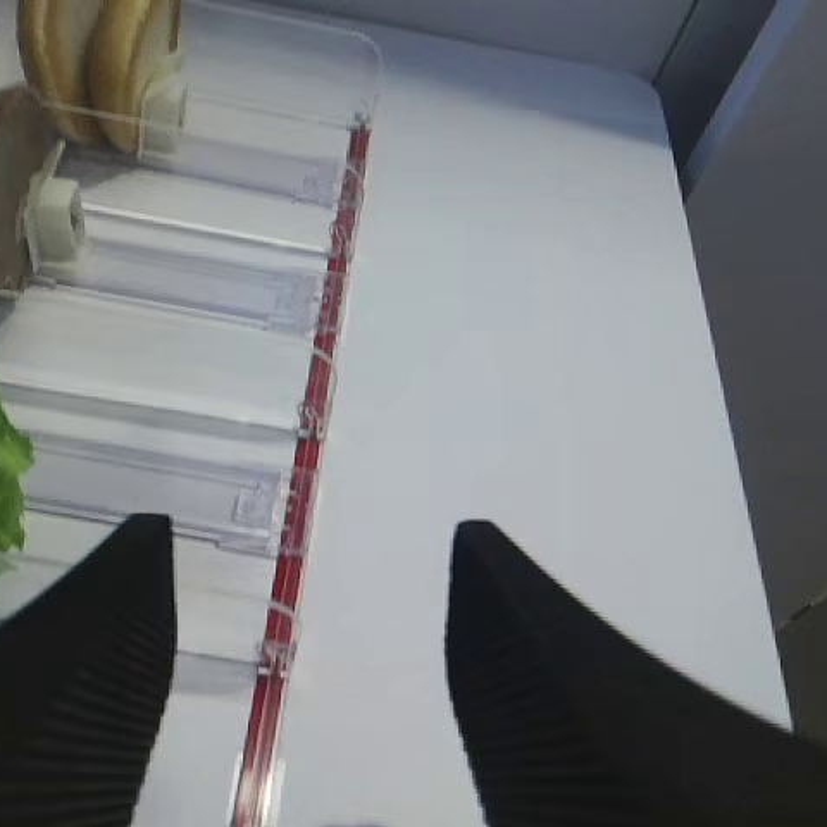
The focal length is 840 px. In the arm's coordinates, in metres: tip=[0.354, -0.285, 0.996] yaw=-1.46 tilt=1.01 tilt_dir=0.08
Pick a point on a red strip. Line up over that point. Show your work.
Red strip: at (271, 690)
Spot straight below the gripper: (283, 816)
Error right in the picture ≈ -0.007 m
Error up in the picture ≈ 0.041 m
Picture right, in the arm's axes = (cos(yaw), sin(yaw)) = (cos(-1.46), sin(-1.46)) = (0.111, -0.994)
Picture up, in the arm's axes = (-sin(yaw), cos(yaw)) = (0.994, 0.111)
Move = error right · picture right + error up · picture up = -0.007 · (0.111, -0.994) + 0.041 · (0.994, 0.111) = (0.040, 0.012) m
Goal = tip + move = (0.354, -0.285) + (0.040, 0.012) = (0.394, -0.273) m
Length of the move = √(0.040² + 0.012²) = 0.042 m
Lined up already (within 0.02 m)? 0.042 ≥ 0.02, so no
